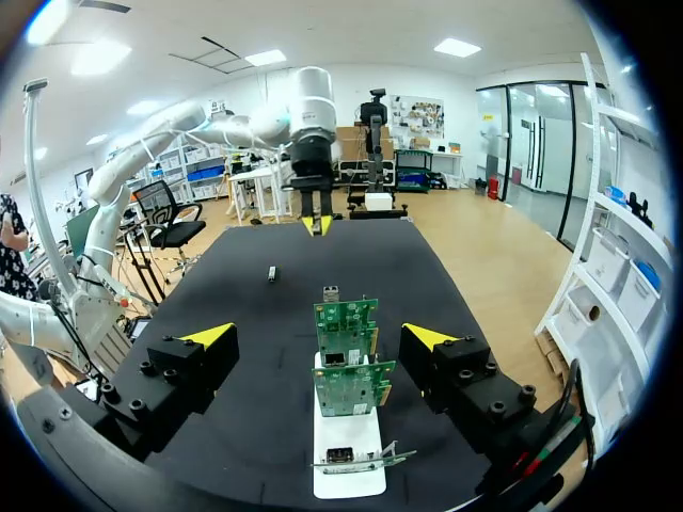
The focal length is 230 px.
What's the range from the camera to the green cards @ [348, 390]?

173 mm.

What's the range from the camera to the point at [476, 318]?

1200 mm.

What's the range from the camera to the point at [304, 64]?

3054 mm.

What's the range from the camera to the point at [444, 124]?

3467 mm.

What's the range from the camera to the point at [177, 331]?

356 mm.

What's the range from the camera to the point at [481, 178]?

3832 mm.

